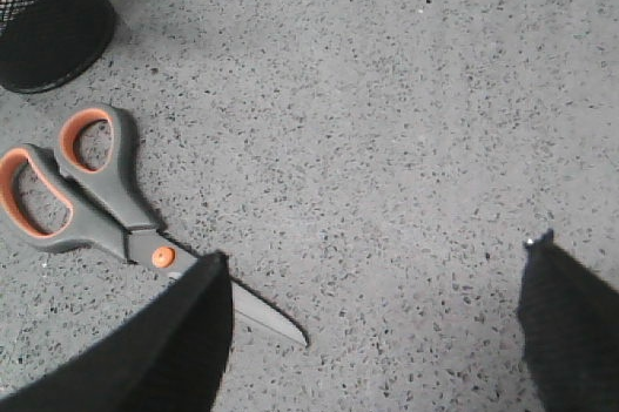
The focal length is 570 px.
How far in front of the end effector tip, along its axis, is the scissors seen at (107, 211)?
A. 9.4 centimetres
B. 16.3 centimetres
B
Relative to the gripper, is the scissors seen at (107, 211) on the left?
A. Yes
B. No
A
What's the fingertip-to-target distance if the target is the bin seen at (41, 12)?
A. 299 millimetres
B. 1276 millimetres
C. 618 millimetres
A
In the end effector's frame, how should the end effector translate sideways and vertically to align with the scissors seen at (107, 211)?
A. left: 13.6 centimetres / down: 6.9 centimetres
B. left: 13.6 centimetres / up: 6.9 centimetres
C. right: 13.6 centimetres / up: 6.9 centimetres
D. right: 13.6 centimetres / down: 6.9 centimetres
A
